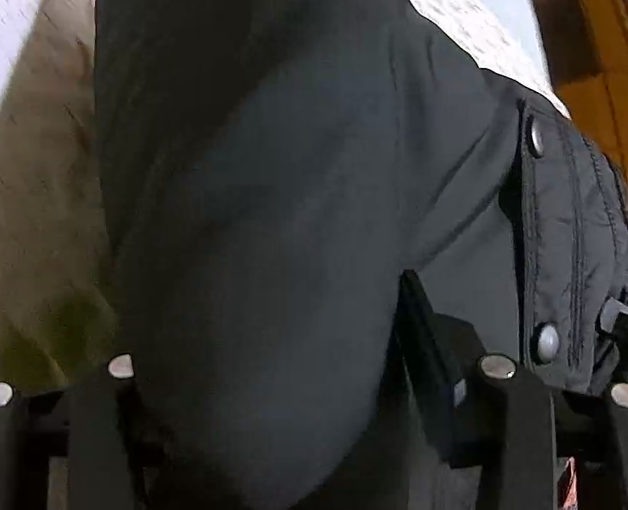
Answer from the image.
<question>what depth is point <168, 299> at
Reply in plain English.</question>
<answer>3.1 in.</answer>
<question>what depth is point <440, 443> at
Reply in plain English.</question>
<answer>2.9 in.</answer>
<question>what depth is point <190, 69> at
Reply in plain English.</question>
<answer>3.5 in.</answer>
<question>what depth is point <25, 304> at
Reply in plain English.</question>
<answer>5.0 in.</answer>
